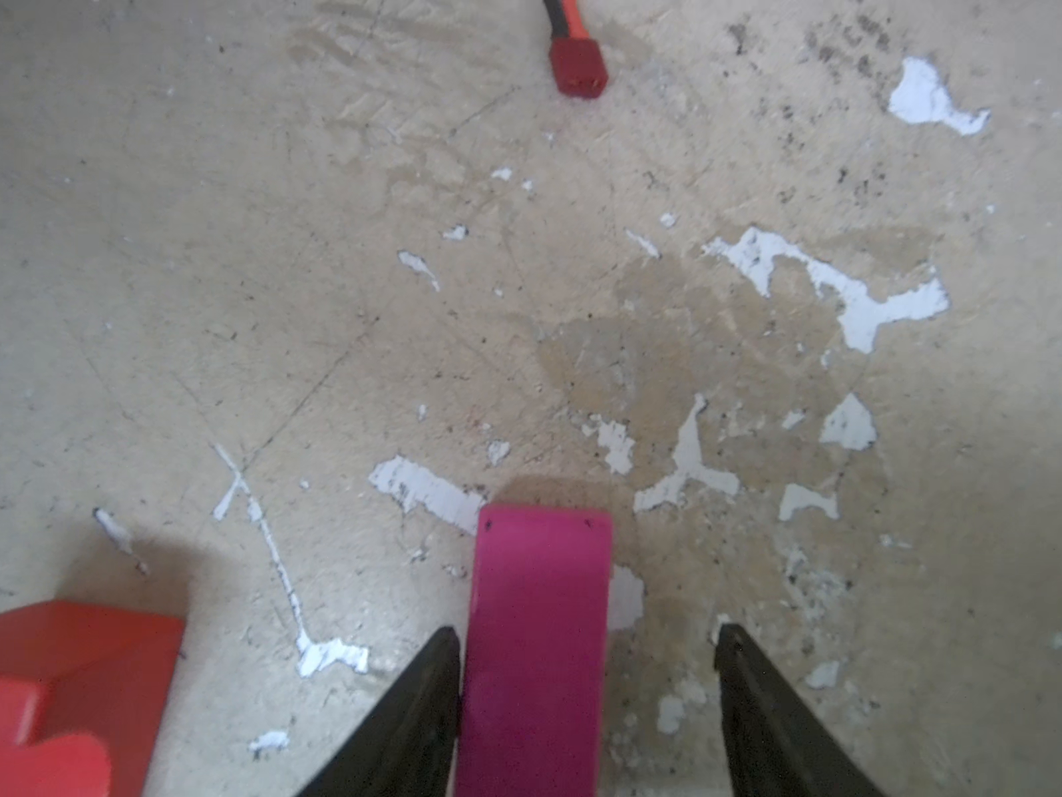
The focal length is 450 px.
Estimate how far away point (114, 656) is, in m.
0.085
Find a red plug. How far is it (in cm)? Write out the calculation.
Pixel: (577, 67)
Edges: (548, 54), (598, 42)
Size in pixels = √((598 − 548)² + (54 − 42)²) = 51 px
Real size ≈ 1.3 cm
Depth = focal length × real size ÷ size in pixels = 450 × 1.3 ÷ 51 = 11.5 cm
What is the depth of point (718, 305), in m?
0.121
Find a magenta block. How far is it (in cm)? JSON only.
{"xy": [537, 623], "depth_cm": 9.1}
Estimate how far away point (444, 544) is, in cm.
10.8
